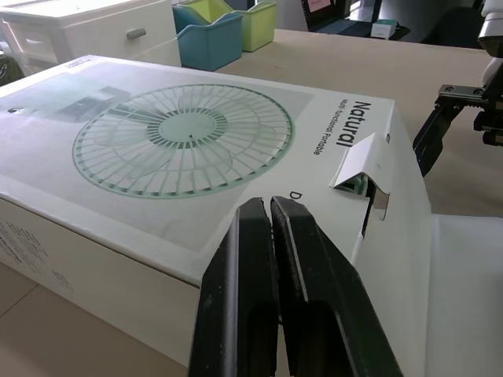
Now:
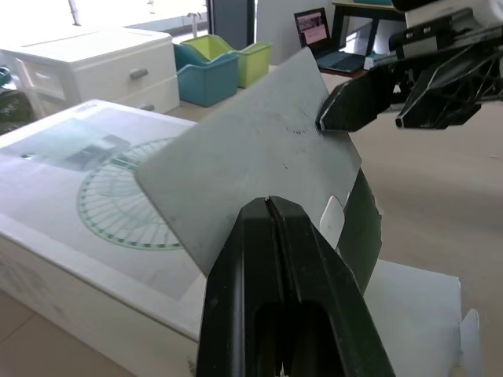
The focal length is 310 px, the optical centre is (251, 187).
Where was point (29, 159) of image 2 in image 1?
[17, 113]
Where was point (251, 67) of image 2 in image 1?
[255, 28]
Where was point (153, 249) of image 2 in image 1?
[163, 197]
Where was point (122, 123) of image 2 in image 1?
[120, 76]
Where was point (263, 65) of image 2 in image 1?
[269, 27]
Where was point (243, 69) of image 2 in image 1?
[247, 30]
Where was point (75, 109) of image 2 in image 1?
[67, 64]
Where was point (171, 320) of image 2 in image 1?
[191, 274]
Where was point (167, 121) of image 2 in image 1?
[171, 71]
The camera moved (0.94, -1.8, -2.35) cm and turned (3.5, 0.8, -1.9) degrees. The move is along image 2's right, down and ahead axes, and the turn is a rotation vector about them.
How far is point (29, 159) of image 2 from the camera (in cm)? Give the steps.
Same point in image 1: (17, 113)
Lens distortion: small
Without the rotation = (17, 113) rotated by (-3.5, -0.8, 1.9) degrees = (16, 124)
Shift in y = 124 - 159 = -35 px
Pixels from centre = 124 - 187 = -63 px
Depth = (focal length * move down - pixels from centre * move ahead) / shift = (310 * (-1.8) - (-63) * (-2.35)) / (-35) = (-558 - 148.05) / (-35) = -706.05 / (-35) = 20.2 cm
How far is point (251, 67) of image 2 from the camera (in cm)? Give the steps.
Same point in image 1: (255, 28)
Lens distortion: small
Without the rotation = (255, 28) rotated by (-3.5, -0.8, 1.9) degrees = (255, 51)
Shift in y = 51 - 67 = -16 px
Pixels from centre = 51 - 187 = -136 px
Depth = (focal length * move down - pixels from centre * move ahead) / shift = (310 * (-1.8) - (-136) * (-2.35)) / (-16) = (-558 - 319.6) / (-16) = -877.6 / (-16) = 54.9 cm
